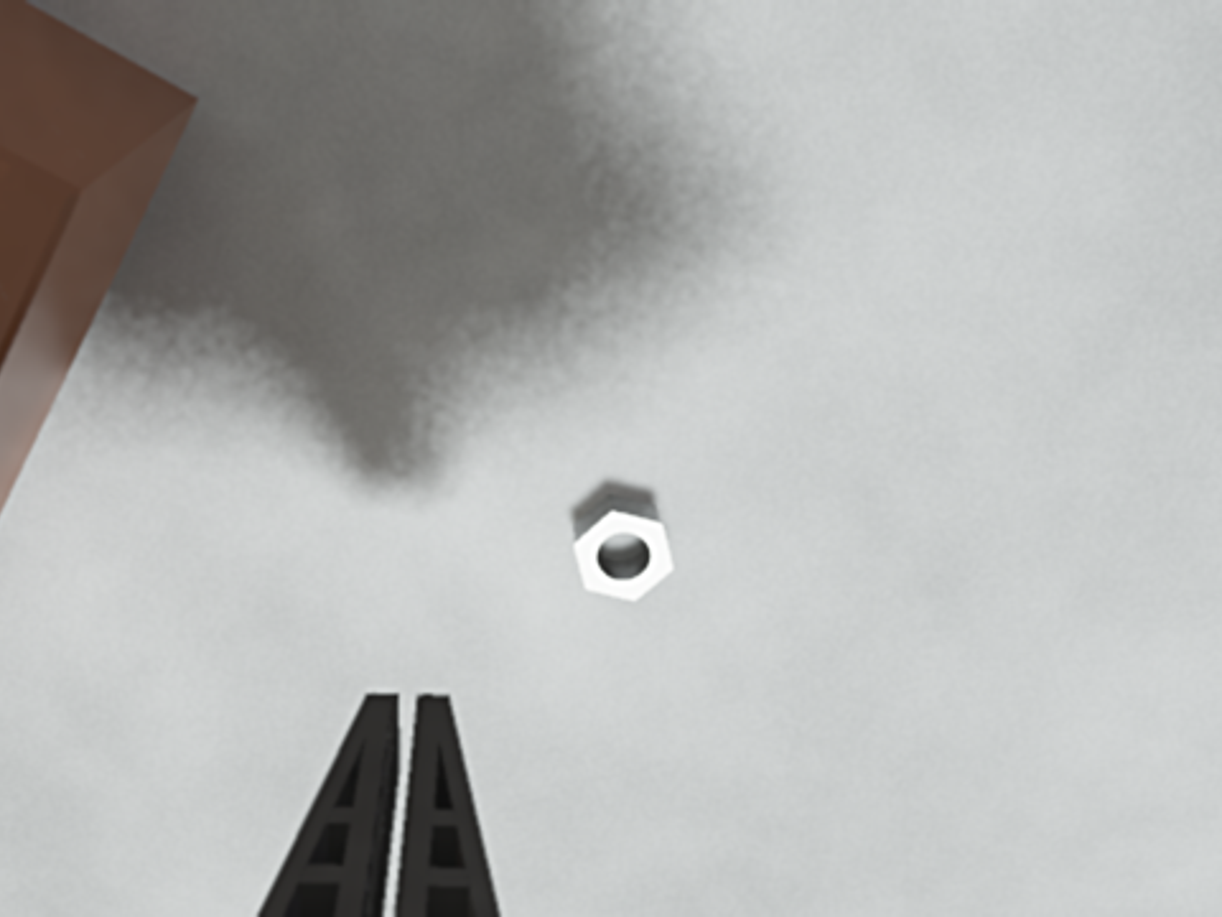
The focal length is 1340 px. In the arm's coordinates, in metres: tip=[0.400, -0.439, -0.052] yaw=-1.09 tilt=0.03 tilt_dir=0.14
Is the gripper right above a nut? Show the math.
Nut: pixel (630, 569)
Spot straight below the gripper: (425, 558)
Offset right in the image ~ 0.031 m
Offset up in the image ~ 0.001 m
Image right, in the arm's axes = (cos(yaw), sin(yaw)) = (cos(-1.09), sin(-1.09)) = (0.462, -0.887)
Image up, in the arm's axes = (-sin(yaw), cos(yaw)) = (0.887, 0.462)
Move = offset right * image right + offset up * image up = 0.031 * (0.462, -0.887) + 0.001 * (0.887, 0.462) = (0.015, -0.027) m
Target = tip + move = (0.400, -0.439) + (0.015, -0.027) = (0.415, -0.466) m
Length of the move = sqrt(0.015**2 + (-0.027)**2) = 0.031 m
Lined up (within 0.02 m)? 0.031 >= 0.02, so no
